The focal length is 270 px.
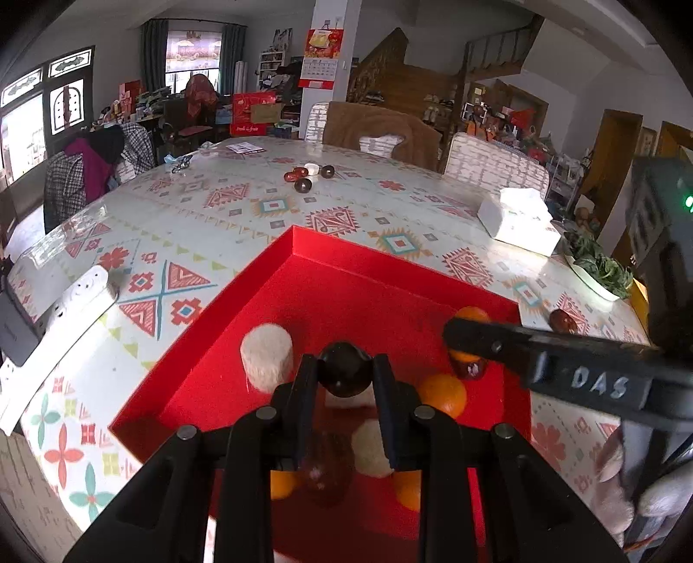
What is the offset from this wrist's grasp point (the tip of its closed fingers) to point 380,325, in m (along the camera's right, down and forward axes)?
(0.029, -0.007, 0.085)

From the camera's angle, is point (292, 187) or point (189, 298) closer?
point (189, 298)

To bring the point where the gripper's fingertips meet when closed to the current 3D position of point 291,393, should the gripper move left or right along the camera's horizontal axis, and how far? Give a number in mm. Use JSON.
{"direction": "left", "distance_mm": 19}

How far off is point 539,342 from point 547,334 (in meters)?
0.019

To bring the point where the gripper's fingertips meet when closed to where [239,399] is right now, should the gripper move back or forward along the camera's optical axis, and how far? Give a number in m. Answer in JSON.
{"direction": "forward", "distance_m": 0.021}

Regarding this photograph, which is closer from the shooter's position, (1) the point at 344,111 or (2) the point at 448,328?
(2) the point at 448,328

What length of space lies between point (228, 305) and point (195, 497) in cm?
15.5

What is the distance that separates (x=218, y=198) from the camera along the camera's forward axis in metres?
0.359

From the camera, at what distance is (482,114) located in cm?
202.4

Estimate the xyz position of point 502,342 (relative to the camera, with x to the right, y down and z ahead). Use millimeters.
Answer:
(71, 23, 105)

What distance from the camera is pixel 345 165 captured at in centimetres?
53.7

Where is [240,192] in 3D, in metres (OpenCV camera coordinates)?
(-0.167, -0.159, 0.381)

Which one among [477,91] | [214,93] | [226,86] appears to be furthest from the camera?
[226,86]

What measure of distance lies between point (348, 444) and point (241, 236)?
25.5 centimetres

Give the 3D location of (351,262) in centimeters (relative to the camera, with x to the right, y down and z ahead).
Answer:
(0.6, -2.8, 25.0)

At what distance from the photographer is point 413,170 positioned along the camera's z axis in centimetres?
59.7

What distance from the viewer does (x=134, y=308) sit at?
190mm

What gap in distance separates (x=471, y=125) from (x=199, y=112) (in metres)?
3.088

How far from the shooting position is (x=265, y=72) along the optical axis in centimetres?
204.6

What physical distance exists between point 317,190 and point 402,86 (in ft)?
12.594

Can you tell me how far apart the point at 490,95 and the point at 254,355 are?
3.396m

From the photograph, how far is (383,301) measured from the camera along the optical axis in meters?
0.236

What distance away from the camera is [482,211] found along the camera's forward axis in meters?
0.417

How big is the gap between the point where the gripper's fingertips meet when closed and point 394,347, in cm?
8.1

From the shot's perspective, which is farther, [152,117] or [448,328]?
[152,117]

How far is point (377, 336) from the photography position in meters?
0.207

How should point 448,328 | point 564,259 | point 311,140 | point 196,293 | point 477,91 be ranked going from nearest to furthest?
point 448,328 < point 196,293 < point 564,259 < point 311,140 < point 477,91
